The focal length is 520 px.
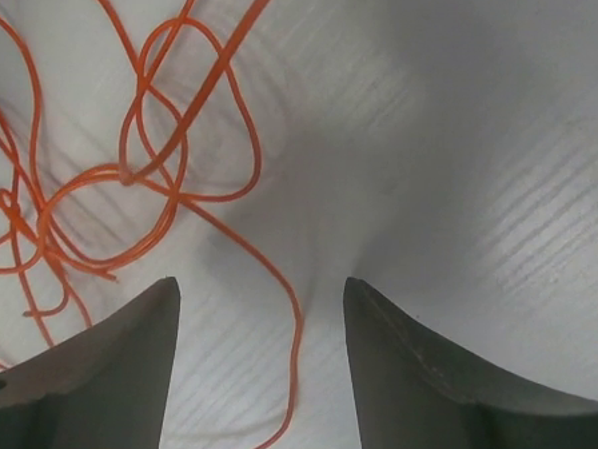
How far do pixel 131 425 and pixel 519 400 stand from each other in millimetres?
70

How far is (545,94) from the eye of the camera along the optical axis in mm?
129

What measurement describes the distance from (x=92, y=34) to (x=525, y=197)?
12.9 centimetres

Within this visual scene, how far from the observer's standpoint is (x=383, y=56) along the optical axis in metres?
0.135

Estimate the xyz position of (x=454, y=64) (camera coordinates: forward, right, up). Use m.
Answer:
(0.132, 0.038, 0.039)

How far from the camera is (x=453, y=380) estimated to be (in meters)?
0.083

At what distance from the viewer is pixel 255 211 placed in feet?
0.505

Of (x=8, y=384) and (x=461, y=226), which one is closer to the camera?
(x=8, y=384)

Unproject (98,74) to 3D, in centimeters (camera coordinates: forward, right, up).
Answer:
(15.4, -6.1, 4.5)

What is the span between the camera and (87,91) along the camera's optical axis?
15.6cm

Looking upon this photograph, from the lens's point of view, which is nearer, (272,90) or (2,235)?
(272,90)

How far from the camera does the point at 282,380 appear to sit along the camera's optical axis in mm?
167

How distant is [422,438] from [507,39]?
95 millimetres

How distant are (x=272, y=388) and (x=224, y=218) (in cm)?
5.8

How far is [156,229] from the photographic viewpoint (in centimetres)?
16.3

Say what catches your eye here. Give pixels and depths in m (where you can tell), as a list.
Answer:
- single strand [296,328]
- knot [34,227]: 0.174 m

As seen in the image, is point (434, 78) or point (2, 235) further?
point (2, 235)

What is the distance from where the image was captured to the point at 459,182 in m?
0.139
